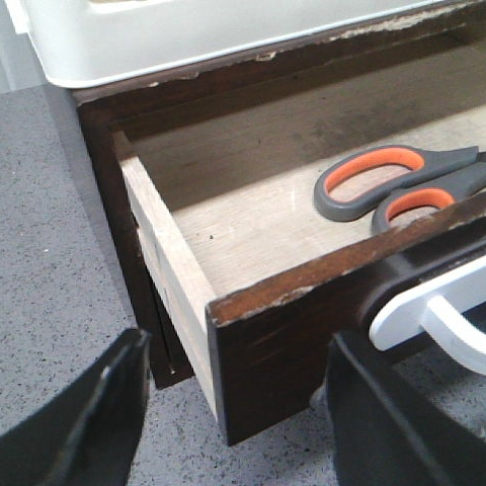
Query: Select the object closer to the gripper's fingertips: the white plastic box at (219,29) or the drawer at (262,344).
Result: The drawer.
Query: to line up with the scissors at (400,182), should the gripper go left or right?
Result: Right.
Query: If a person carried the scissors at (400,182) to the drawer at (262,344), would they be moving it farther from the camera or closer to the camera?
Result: Closer.
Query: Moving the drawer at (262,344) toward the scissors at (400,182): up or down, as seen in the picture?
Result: Up.
